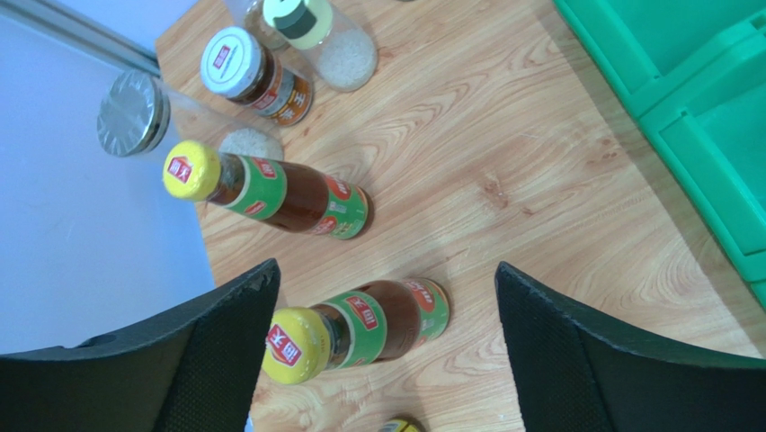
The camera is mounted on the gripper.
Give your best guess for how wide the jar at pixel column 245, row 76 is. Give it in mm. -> approximately 55 millimeters
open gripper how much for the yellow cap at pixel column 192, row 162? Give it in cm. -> approximately 3 centimeters
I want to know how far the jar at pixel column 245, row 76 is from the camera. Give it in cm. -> approximately 33 centimeters
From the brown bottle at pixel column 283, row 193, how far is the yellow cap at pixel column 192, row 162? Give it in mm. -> approximately 63 millimeters
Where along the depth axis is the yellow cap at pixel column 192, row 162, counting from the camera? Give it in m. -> approximately 0.20 meters
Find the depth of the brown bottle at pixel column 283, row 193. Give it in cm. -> approximately 26 centimeters
